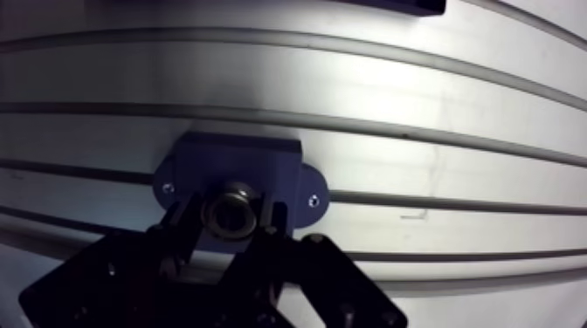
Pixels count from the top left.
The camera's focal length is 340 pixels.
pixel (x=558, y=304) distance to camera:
27.3cm
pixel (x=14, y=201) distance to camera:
22.9cm
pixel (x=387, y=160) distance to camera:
21.8cm
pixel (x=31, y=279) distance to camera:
24.8cm
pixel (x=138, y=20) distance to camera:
17.9cm
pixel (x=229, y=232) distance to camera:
17.6cm
